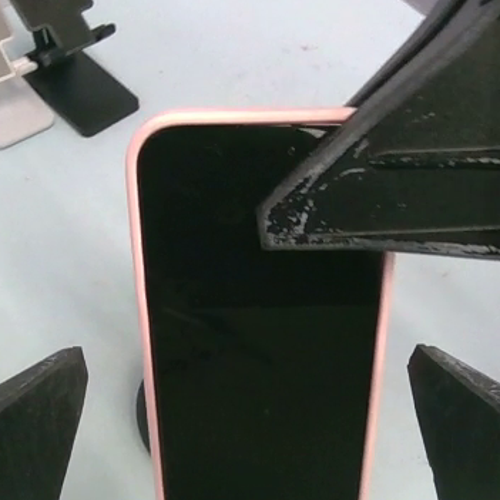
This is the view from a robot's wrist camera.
### How far in front of the end effector tip, along its axis, is the pink-cased phone at 190,117?
[A] 4.3 cm
[B] 8.8 cm
[A] 4.3 cm

### How much do the fingers need to go left or right to get in line with the pink-cased phone at 190,117?
1.4 cm to the left.

